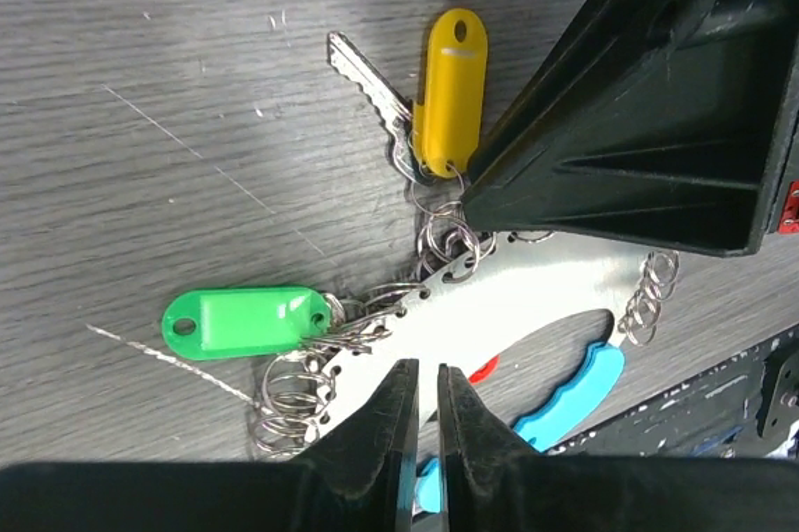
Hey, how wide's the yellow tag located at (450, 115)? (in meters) 0.017 meters
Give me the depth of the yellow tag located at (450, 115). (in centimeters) 16.3 centimeters
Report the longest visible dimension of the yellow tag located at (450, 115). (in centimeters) 4.7 centimeters
